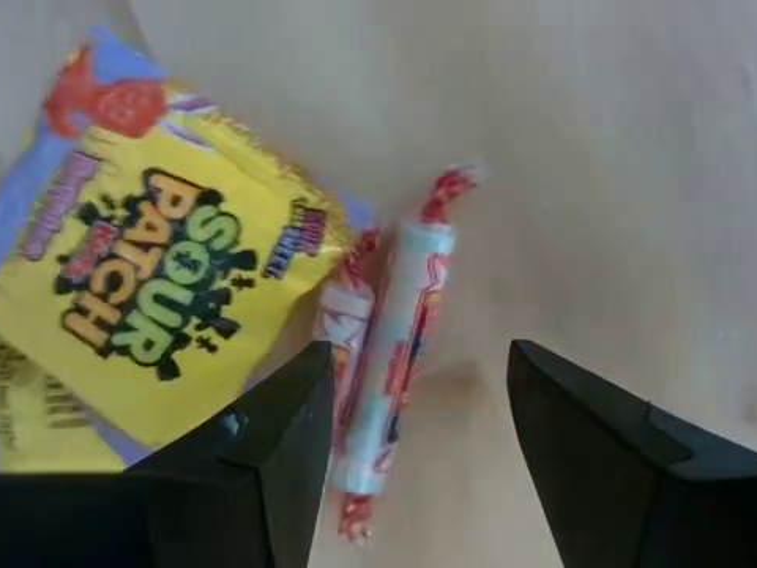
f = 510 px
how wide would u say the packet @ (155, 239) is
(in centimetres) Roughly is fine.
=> 7cm
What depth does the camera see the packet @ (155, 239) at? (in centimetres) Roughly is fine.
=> 10cm
